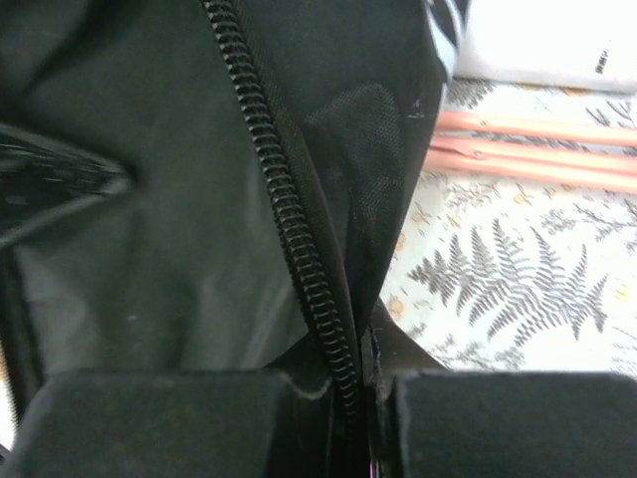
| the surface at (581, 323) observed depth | 31.5 cm |
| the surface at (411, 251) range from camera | 36.6 cm |
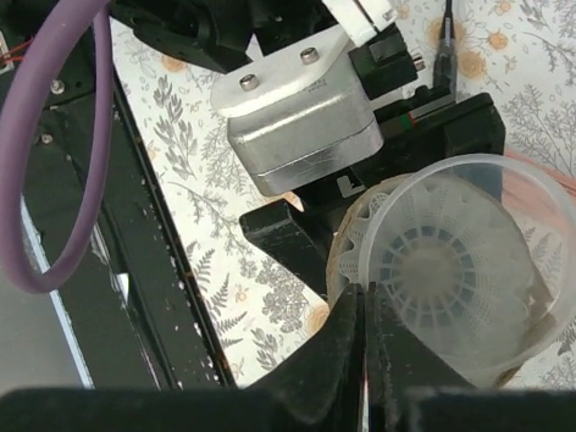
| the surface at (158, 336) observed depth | 56.2 cm |
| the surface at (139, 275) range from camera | 56.7 cm |
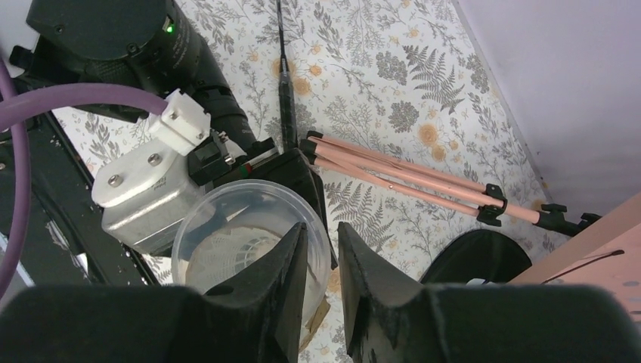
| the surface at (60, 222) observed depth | 46.4 cm |
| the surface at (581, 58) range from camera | 51.3 cm |
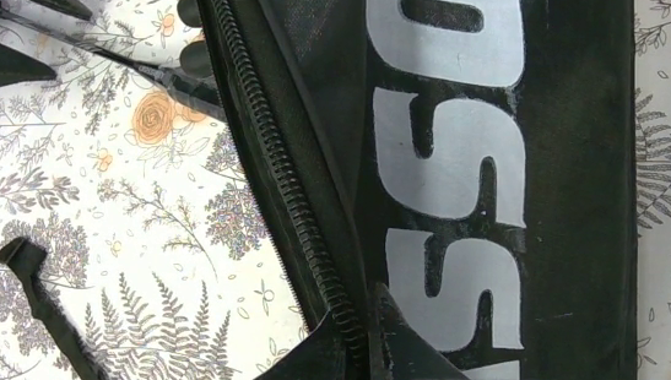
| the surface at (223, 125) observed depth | 35.3 cm |
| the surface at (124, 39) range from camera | 41.4 cm |
